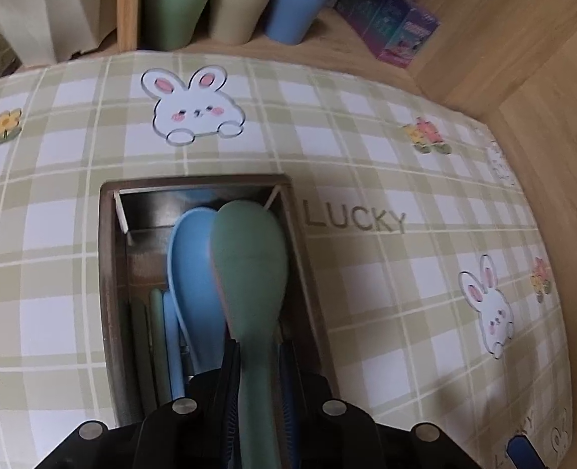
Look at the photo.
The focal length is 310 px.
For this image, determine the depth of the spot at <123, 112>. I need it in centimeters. 19.4 centimeters
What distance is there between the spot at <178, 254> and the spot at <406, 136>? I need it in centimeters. 26.2 centimeters
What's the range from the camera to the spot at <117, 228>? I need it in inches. 5.2 inches
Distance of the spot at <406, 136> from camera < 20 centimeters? no
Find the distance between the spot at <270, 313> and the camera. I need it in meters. 0.126 meters
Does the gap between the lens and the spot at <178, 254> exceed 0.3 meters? no
